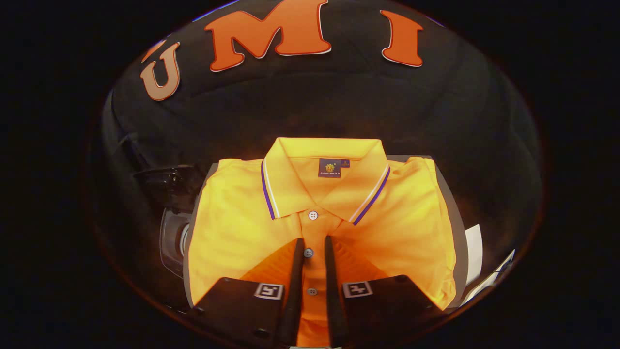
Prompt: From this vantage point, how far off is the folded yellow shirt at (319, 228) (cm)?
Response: ~17.3 centimetres

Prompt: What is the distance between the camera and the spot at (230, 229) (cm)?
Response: ~17.1 centimetres

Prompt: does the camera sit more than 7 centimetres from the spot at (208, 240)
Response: Yes

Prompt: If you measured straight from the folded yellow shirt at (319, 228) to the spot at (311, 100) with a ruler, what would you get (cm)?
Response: ~46.7 centimetres

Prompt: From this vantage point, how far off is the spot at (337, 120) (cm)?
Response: ~53.9 centimetres

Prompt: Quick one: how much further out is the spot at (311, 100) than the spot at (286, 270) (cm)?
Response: ~36.9 centimetres

